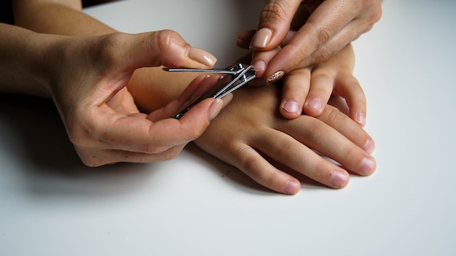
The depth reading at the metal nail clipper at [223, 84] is 400 mm.
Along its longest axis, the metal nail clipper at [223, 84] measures 54 mm.
